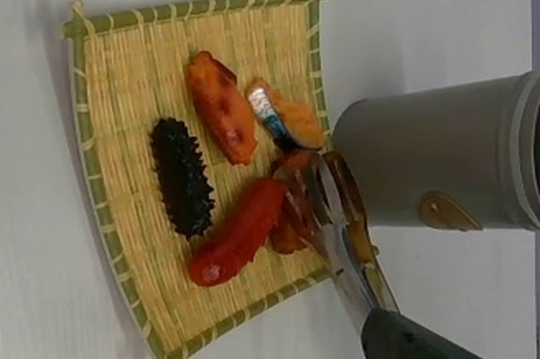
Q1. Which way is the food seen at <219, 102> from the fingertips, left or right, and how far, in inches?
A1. 0.7 inches right

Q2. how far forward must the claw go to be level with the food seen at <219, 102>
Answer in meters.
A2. 0.244 meters

